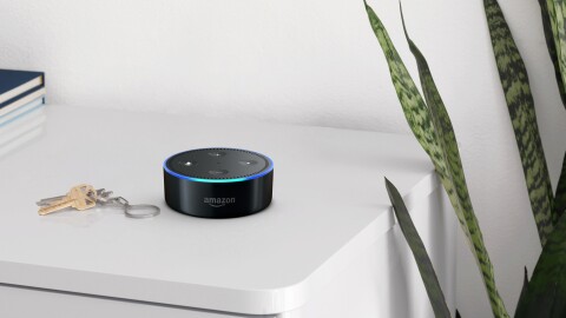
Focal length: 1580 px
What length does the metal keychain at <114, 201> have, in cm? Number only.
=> 10
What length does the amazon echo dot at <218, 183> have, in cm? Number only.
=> 8
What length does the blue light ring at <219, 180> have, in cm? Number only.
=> 8
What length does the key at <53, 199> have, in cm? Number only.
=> 6
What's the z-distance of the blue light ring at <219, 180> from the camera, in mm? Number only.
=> 1185
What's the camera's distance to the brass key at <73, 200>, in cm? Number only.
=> 121
